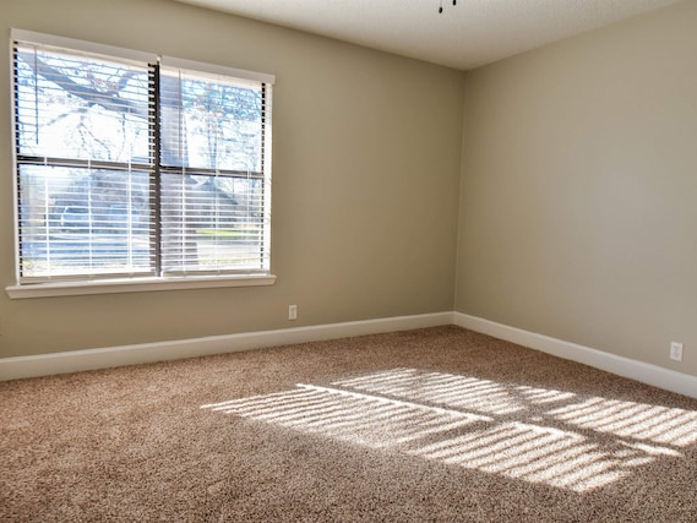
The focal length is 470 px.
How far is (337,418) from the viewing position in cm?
263

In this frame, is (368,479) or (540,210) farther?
(540,210)

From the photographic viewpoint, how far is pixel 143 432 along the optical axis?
240 centimetres

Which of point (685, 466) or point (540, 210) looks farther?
point (540, 210)

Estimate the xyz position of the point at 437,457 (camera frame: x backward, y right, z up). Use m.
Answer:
(-2.22, 0.42, -0.92)

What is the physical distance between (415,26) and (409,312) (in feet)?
8.42

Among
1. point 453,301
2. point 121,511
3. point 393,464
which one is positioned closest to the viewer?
point 121,511

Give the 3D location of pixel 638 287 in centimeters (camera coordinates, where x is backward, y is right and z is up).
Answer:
(-339, 209, -19)

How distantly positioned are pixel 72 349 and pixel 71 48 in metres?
1.98

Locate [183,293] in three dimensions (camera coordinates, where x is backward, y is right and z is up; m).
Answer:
(-3.58, -1.25, -0.24)

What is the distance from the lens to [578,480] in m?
2.04

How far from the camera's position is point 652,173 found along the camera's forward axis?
3.28 metres

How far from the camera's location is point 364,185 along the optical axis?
4.30 metres

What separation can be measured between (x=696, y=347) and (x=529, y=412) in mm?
1291

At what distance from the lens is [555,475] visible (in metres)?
2.07

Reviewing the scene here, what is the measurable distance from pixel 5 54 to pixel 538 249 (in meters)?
4.12

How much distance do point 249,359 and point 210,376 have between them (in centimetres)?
43

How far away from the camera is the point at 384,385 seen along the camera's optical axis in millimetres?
3167

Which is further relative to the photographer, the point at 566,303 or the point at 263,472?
the point at 566,303

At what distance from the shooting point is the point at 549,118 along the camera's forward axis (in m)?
3.98

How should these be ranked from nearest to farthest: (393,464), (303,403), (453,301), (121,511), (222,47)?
(121,511) < (393,464) < (303,403) < (222,47) < (453,301)

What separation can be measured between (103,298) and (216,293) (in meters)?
0.79

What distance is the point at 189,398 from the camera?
112 inches
